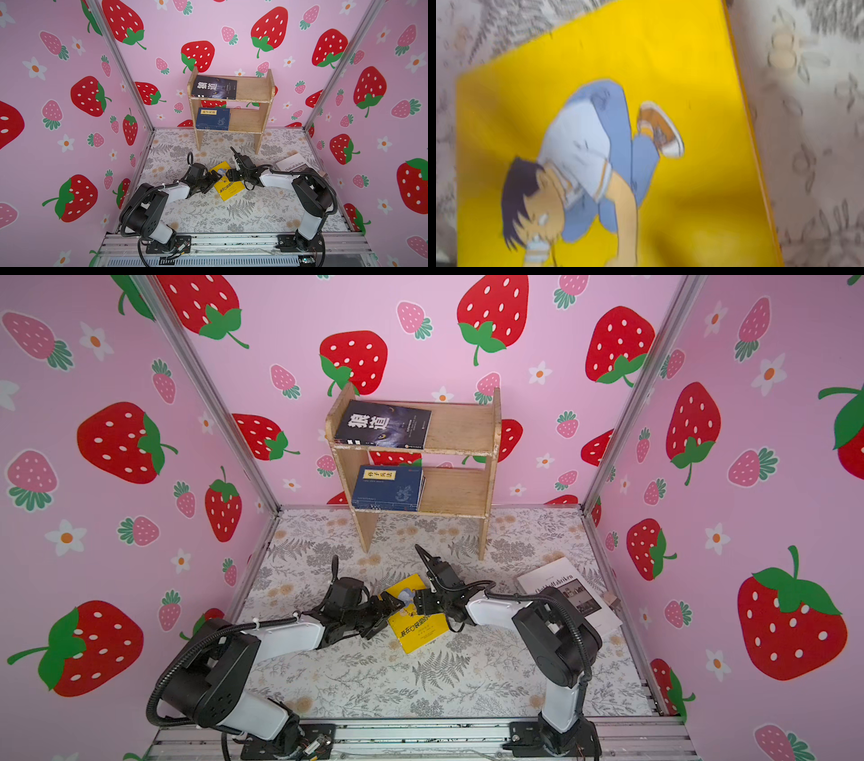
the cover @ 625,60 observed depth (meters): 0.134
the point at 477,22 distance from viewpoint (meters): 0.205
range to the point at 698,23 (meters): 0.120
